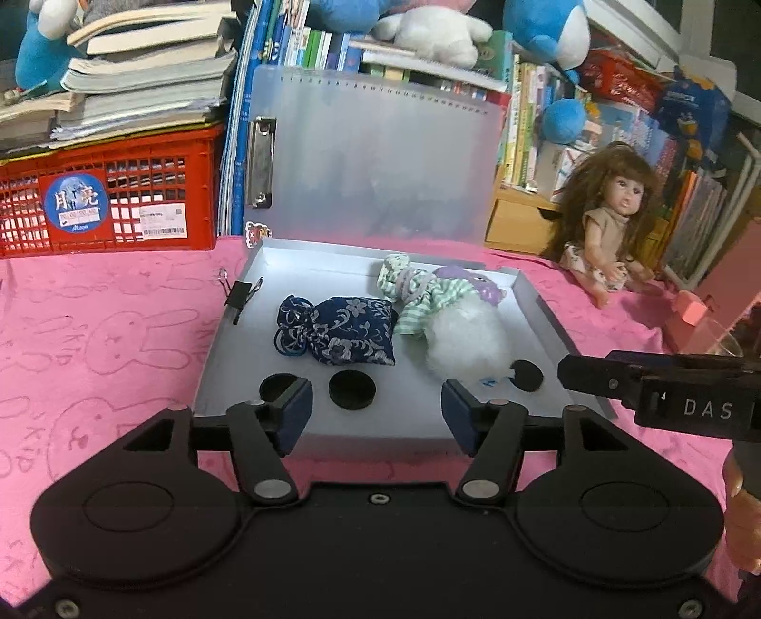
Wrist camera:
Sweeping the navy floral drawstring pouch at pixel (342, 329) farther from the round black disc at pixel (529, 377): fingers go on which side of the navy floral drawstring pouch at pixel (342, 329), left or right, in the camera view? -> right
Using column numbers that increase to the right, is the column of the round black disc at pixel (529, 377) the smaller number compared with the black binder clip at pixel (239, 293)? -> no
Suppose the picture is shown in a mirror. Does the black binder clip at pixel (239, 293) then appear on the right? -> yes
